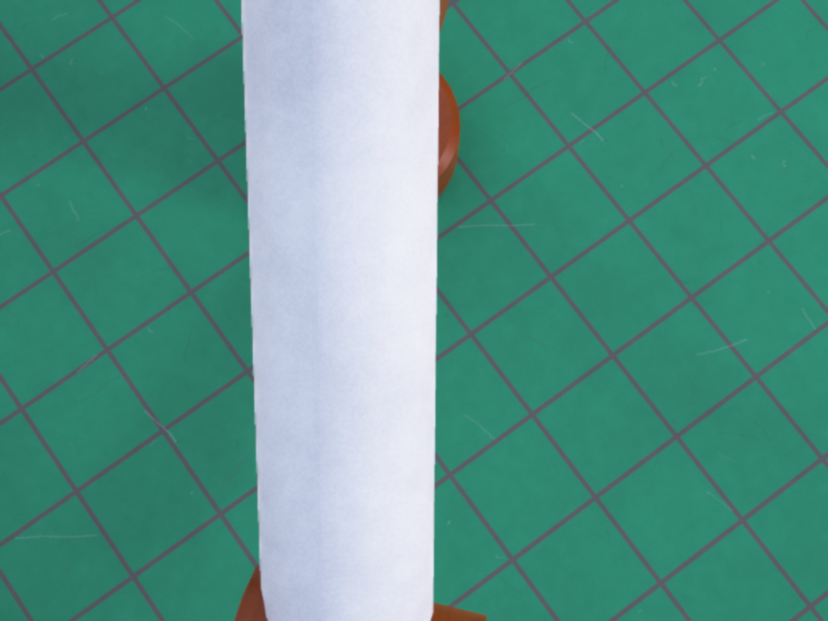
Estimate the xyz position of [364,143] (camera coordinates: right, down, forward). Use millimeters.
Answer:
(-11, -38, 303)

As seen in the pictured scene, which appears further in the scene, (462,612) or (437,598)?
(437,598)

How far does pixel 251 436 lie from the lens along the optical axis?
61.0 centimetres

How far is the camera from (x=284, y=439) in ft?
1.08

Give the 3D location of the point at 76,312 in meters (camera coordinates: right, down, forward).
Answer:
(-0.157, 0.001, 0.625)

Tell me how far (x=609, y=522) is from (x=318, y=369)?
1.022 ft

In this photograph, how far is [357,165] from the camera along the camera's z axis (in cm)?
30.4

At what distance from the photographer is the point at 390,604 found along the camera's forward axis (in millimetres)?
342

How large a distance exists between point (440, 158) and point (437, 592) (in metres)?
0.19

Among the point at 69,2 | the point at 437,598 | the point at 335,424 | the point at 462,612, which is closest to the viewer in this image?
the point at 335,424

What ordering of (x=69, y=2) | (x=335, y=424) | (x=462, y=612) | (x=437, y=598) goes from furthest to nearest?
(x=69, y=2), (x=437, y=598), (x=462, y=612), (x=335, y=424)

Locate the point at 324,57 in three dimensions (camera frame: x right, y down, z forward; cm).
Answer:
(-2.0, -5.6, 29.7)

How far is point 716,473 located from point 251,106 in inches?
14.22

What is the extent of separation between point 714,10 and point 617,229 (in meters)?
0.12

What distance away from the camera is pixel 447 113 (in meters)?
0.61

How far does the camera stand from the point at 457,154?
62.5cm

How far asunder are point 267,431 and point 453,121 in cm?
30.4

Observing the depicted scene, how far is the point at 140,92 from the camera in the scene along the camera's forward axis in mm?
652

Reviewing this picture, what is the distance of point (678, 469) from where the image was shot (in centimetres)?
60.5

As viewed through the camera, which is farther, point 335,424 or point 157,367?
point 157,367

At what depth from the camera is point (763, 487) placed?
60.3 cm

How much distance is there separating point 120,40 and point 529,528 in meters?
0.31

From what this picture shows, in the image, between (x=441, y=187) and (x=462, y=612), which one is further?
(x=441, y=187)
